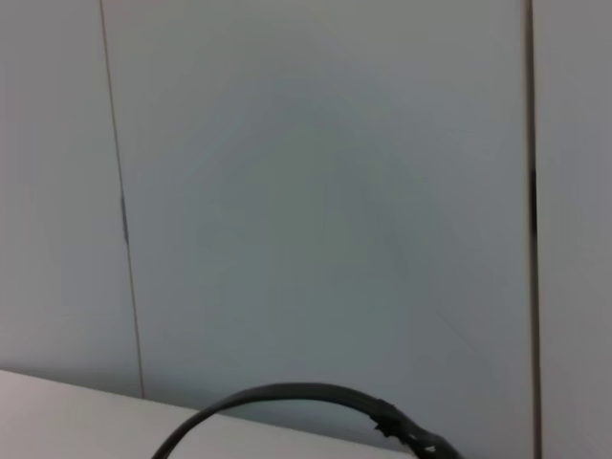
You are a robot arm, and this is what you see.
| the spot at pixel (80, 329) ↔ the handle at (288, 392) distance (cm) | 26.6 |
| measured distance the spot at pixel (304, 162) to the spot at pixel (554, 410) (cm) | 26.7 |
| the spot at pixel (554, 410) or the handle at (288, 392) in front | spot at pixel (554, 410) |
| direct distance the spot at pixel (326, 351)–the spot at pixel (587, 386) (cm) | 20.4 |
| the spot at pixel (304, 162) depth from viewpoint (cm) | 48.6 |
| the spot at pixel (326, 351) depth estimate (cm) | 50.5 |
